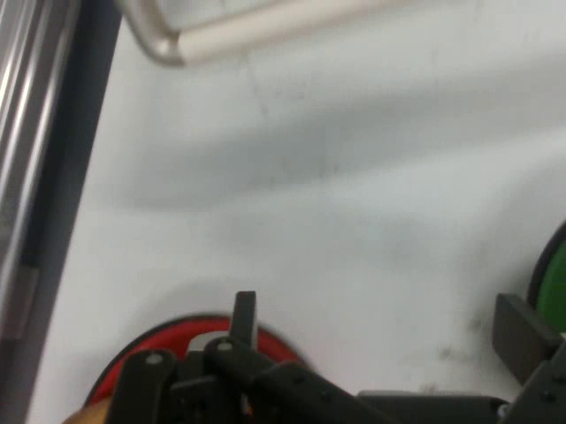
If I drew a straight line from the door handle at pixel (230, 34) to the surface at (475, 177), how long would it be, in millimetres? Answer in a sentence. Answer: The direct distance between the door handle at pixel (230, 34) and the surface at (475, 177) works out to 164 millimetres.
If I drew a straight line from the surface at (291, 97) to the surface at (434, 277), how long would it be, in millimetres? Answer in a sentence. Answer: The direct distance between the surface at (291, 97) and the surface at (434, 277) works out to 154 millimetres.
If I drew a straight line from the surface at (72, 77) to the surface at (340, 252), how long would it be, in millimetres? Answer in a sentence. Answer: The direct distance between the surface at (72, 77) and the surface at (340, 252) works out to 262 millimetres.
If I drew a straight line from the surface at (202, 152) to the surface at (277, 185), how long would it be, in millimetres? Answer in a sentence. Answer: The direct distance between the surface at (202, 152) and the surface at (277, 185) works out to 63 millimetres.
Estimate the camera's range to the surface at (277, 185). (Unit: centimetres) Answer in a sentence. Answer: Seen from the camera, the surface at (277, 185) lies at a depth of 35.6 centimetres.
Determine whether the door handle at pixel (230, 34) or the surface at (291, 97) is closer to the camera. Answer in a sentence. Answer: Of the door handle at pixel (230, 34) and the surface at (291, 97), the shallower in depth is the door handle at pixel (230, 34).
